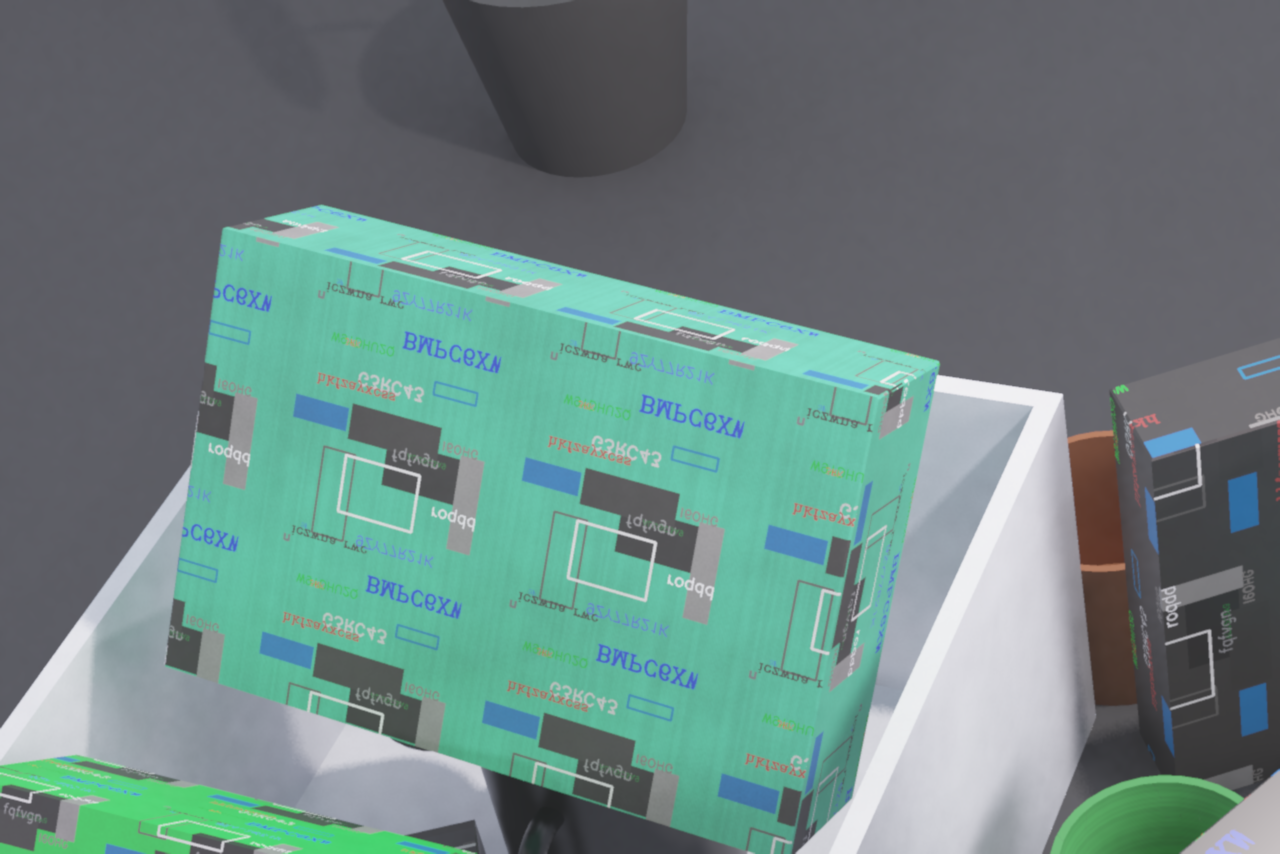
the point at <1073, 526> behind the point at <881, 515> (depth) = 0.147 metres
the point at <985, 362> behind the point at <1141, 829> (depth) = 0.290 metres
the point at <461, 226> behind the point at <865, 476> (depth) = 0.551 metres
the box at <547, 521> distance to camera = 0.917 metres
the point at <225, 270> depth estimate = 0.944 metres
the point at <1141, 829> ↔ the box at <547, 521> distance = 0.243 metres
